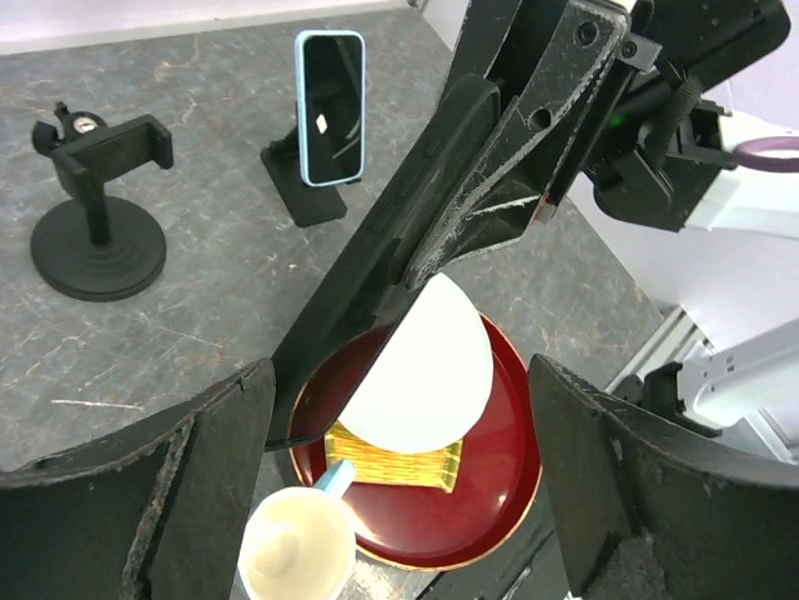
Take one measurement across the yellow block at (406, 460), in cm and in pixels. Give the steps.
Physical size ≈ 13.8 cm
Edge pixels: (324, 448), (459, 469)
Size in the image = √((459 − 324)² + (469 − 448)²) = 137 px
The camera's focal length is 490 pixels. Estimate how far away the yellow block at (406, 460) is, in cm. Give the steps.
Distance = focal length × physical size ÷ size in the image = 490 × 13.8 ÷ 137 = 49.4 cm
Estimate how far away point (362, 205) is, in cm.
63.4
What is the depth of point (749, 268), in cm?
72.4
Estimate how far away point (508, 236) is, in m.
0.23
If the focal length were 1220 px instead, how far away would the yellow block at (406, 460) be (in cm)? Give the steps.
Distance = focal length × physical size ÷ size in the image = 1220 × 13.8 ÷ 137 = 122.9 cm
